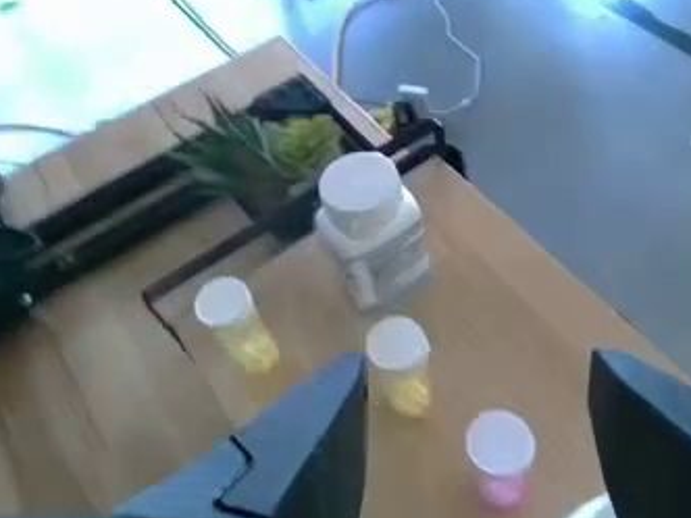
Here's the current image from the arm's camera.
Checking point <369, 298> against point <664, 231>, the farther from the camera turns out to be point <664, 231>.
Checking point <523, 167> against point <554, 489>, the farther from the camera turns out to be point <523, 167>.
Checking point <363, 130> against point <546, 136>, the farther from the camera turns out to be point <546, 136>.
